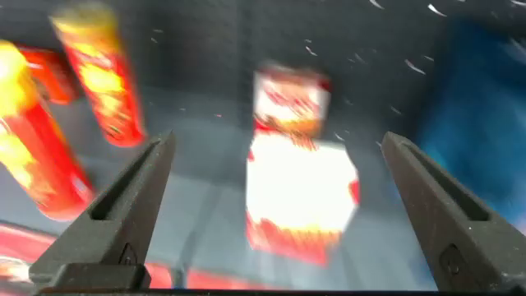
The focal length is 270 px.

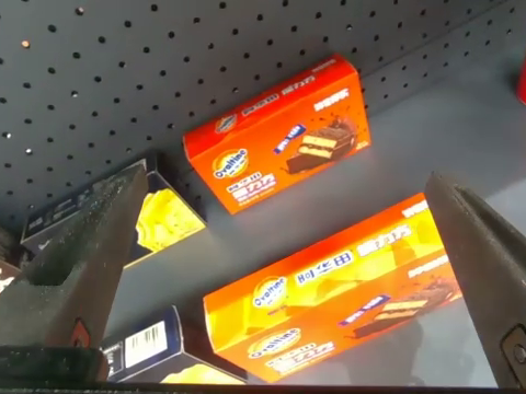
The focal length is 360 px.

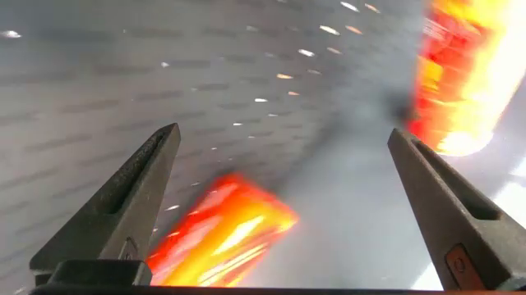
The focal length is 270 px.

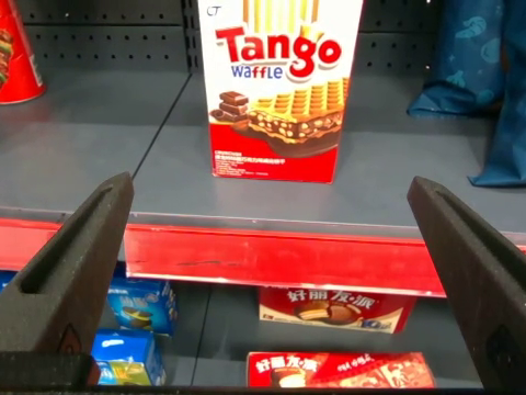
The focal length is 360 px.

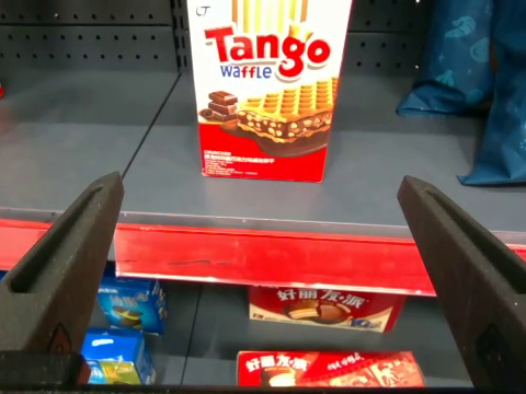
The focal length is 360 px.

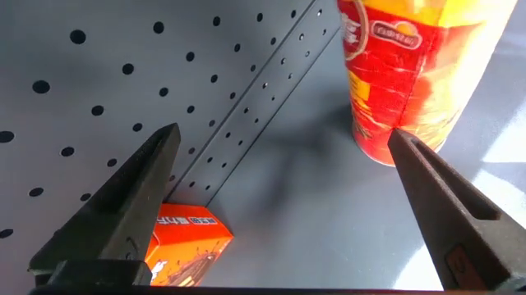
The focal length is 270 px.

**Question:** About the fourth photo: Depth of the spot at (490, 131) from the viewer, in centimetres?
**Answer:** 37.1

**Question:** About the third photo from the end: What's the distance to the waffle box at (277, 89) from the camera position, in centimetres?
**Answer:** 26.8

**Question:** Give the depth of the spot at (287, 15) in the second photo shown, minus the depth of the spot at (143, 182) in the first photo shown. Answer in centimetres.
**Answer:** 23.1

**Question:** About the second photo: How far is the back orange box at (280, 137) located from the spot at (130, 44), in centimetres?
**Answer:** 15.5

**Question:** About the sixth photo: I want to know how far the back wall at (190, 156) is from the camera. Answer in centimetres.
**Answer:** 19.6

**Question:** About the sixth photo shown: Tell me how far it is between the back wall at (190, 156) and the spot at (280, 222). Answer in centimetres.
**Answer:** 9.2

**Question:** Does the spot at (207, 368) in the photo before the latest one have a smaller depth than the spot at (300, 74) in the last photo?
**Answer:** No.

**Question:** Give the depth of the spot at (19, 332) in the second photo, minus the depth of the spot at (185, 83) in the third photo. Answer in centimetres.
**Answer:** -10.0

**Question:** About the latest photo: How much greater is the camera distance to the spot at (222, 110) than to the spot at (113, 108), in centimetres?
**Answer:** 6.1

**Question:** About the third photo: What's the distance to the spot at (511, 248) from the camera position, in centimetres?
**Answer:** 6.8

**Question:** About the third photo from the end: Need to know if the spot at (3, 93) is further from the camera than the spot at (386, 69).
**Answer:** No.

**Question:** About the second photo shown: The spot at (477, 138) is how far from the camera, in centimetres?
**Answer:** 35.5

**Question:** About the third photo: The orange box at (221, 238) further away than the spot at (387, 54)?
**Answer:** No.

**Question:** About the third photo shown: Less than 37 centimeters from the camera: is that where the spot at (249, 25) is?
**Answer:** Yes.

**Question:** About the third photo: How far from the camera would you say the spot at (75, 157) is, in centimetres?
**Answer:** 14.7

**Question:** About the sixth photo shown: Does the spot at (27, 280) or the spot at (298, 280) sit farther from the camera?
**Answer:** spot at (298, 280)

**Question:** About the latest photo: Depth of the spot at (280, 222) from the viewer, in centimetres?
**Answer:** 22.2

